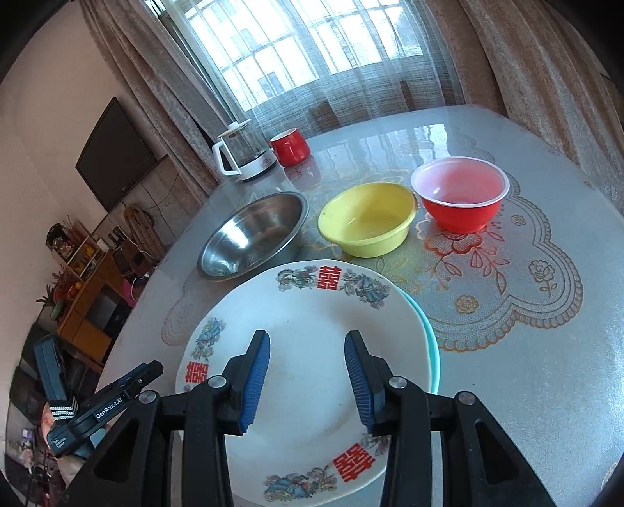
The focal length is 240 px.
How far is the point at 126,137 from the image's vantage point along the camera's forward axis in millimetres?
1035

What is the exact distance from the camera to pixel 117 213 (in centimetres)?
162.0

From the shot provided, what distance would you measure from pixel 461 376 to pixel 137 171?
1.867 meters

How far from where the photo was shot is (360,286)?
7.32 inches

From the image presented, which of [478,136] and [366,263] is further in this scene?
[478,136]

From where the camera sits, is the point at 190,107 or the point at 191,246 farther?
the point at 190,107

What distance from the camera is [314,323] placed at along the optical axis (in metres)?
0.204

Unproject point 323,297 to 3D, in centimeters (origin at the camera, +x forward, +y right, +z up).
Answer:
(20.4, 1.4, -2.2)

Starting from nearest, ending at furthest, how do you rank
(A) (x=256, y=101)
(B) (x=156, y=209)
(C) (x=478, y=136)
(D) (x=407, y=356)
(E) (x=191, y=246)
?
1. (D) (x=407, y=356)
2. (C) (x=478, y=136)
3. (E) (x=191, y=246)
4. (A) (x=256, y=101)
5. (B) (x=156, y=209)

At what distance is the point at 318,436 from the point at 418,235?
227 millimetres

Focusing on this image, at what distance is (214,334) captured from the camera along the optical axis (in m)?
0.209

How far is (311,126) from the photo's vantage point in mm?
954

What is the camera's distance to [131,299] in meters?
2.067

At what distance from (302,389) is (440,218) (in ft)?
0.687

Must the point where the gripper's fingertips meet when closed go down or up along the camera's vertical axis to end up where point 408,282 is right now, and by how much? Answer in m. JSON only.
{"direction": "up", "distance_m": 0.027}

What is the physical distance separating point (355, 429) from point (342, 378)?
0.044 metres

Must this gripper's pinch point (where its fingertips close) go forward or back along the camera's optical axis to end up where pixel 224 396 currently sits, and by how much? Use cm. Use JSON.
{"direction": "back", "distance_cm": 5.7}

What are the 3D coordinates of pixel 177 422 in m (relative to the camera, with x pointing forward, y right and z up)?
(0.062, -0.045, -0.052)

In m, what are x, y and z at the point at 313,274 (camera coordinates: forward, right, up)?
(0.213, 0.006, -0.002)

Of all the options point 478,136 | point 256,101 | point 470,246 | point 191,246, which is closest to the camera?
point 470,246

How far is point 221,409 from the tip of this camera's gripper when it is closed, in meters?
0.070

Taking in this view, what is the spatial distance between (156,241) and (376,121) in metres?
1.815

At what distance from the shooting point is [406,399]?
66 mm

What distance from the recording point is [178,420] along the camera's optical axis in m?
0.062

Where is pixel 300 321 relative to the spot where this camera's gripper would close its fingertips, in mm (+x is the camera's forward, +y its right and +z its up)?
(81, -7, -7)

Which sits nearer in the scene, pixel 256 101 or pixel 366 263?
pixel 366 263

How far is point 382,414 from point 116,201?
7.370ft
